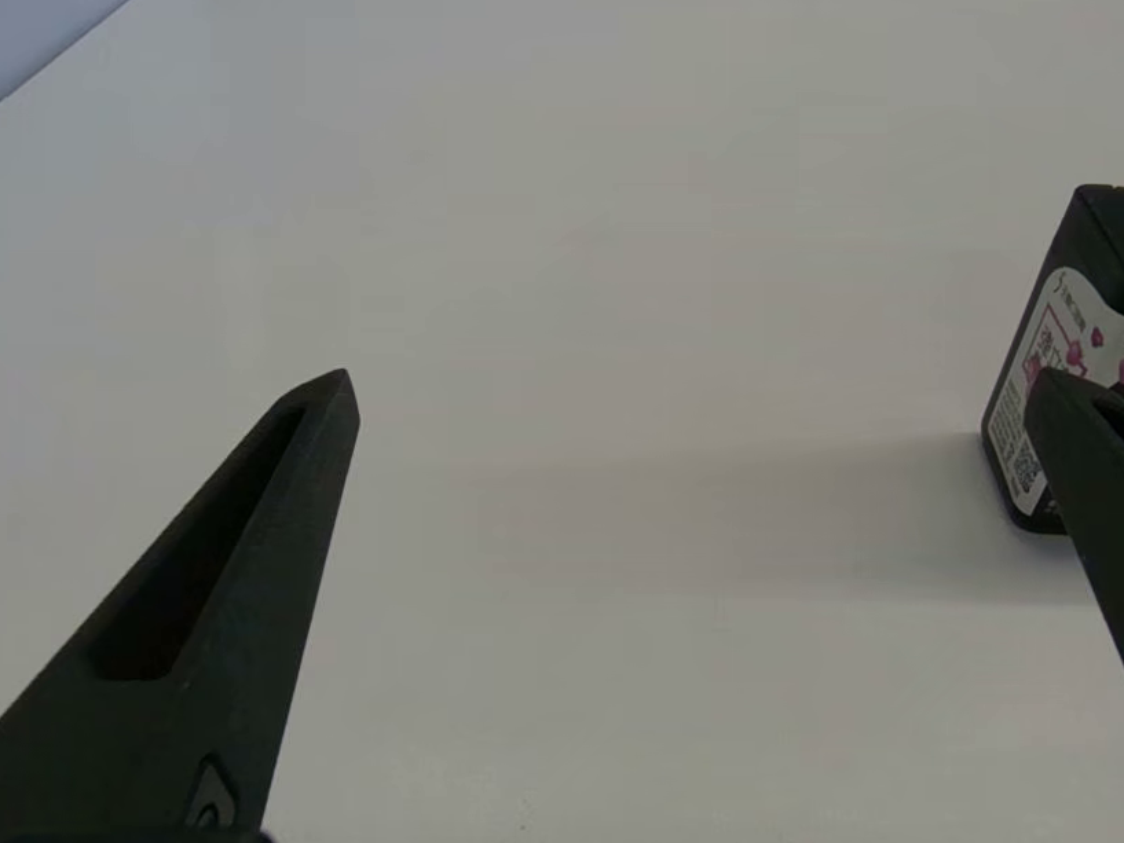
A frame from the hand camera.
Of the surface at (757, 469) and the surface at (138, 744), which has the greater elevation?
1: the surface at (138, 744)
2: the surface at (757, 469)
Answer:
1
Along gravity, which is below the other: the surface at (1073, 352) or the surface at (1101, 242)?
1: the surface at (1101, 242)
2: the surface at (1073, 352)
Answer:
2
